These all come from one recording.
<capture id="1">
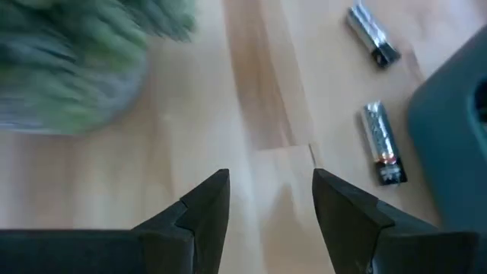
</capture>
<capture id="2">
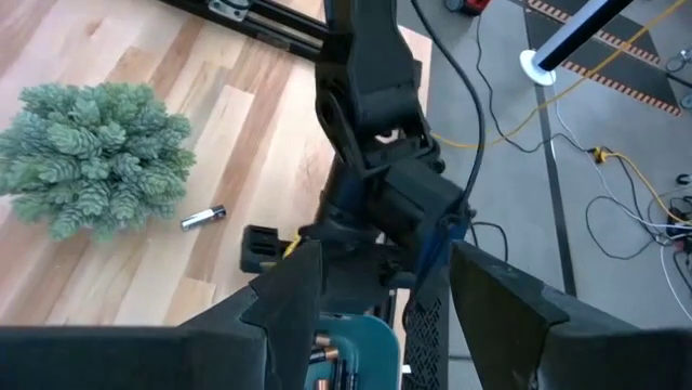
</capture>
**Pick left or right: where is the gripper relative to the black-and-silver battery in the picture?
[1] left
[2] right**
[2] right

